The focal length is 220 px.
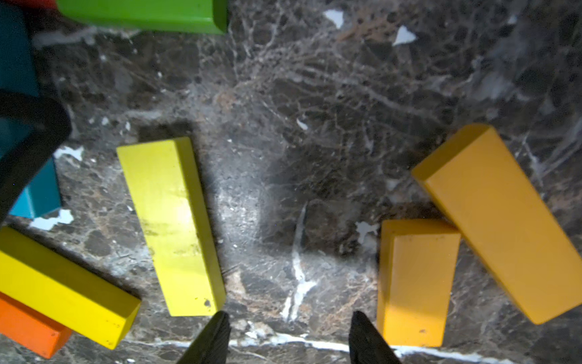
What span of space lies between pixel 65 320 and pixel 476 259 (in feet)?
0.77

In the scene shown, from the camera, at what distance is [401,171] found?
4.14 inches

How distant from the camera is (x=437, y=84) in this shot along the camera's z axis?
94 millimetres

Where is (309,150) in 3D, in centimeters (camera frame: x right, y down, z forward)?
(0.9, -1.3, 10.6)

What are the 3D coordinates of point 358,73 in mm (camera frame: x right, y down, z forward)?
(28, -42, 95)

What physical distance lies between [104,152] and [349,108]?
0.404 feet

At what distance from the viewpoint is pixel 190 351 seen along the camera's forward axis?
0.07m

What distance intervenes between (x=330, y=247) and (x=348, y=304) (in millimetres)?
37

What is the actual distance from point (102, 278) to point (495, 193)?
21.2cm

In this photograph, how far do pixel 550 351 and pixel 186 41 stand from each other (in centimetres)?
24.1

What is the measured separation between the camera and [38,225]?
0.425 ft

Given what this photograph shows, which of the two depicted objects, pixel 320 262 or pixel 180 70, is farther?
pixel 320 262

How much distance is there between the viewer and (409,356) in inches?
5.31

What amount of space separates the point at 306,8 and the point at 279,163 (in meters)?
0.06

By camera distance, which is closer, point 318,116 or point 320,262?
point 318,116

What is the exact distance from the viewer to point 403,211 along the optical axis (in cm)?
11.0

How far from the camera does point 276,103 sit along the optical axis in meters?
0.10

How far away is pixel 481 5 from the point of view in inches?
3.39

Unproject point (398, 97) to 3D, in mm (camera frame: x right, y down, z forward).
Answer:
(45, -33, 97)

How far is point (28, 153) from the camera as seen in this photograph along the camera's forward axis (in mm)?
80

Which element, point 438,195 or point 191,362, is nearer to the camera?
point 191,362
